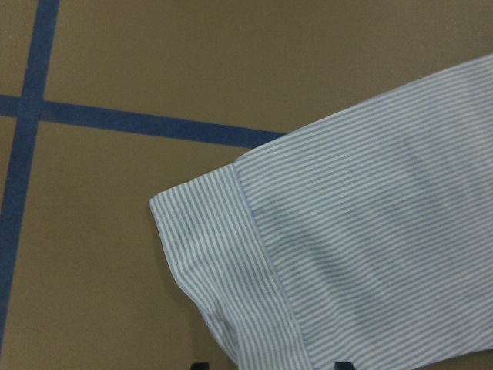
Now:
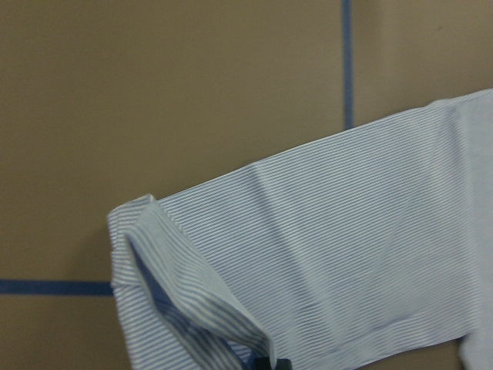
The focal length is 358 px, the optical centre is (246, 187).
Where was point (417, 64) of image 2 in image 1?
out of view
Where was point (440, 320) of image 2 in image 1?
out of view
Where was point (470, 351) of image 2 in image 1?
out of view
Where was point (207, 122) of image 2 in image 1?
out of view
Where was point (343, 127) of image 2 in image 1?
out of view
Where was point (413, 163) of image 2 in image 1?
out of view
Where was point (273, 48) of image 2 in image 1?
out of view
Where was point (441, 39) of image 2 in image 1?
out of view
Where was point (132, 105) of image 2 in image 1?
out of view
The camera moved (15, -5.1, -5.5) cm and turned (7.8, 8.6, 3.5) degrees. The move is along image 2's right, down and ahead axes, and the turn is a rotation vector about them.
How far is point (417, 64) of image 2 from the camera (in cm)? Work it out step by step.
Same point in image 1: out of view, so can't triangulate
Depth by eye ≈ 35.8 cm
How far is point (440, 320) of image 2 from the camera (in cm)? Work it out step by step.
Same point in image 1: out of view, so can't triangulate
Depth by eye ≈ 29.7 cm
